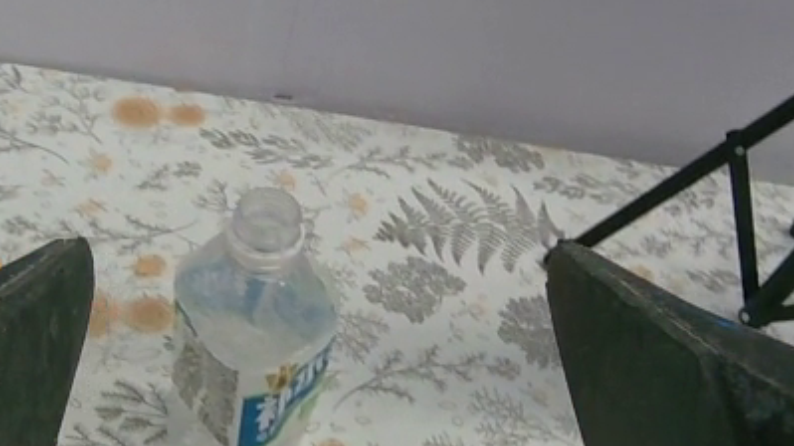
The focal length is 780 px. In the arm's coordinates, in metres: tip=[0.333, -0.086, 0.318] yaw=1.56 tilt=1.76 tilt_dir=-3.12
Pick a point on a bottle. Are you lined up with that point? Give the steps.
Bottle: pixel (253, 333)
Going straight down, the gripper lands: below the picture
Offset right in the picture ≈ 0.000 m
Offset up in the picture ≈ 0.098 m
Picture right, in the arm's axes = (cos(yaw), sin(yaw)) = (cos(1.56), sin(1.56)) = (0.011, 1.000)
Picture up, in the arm's axes = (-sin(yaw), cos(yaw)) = (-1.000, 0.011)
Move = offset right · picture right + offset up · picture up = 0.000 · (0.011, 1.000) + 0.098 · (-1.000, 0.011) = (-0.098, 0.001) m
Target = tip + move = (0.333, -0.086) + (-0.098, 0.001) = (0.235, -0.085) m
Length of the move = √((-0.098)² + 0.001²) = 0.098 m
Lined up (within 0.02 m)? 0.098 ≥ 0.02, so no
